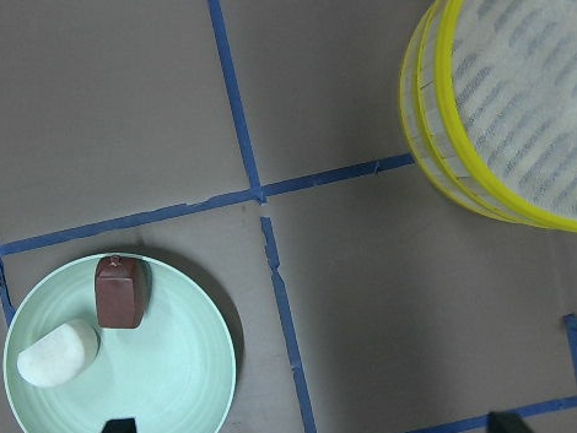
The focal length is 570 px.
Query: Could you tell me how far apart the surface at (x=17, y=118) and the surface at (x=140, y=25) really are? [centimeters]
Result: 13.6 centimeters
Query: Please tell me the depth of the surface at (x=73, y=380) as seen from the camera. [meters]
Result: 0.495 meters
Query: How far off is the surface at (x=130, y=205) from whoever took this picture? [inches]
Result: 19.6 inches
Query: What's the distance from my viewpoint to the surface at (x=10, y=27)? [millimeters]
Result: 489 millimeters
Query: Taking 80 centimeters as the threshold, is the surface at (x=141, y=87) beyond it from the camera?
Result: no
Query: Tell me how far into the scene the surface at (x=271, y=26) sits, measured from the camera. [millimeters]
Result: 491 millimeters
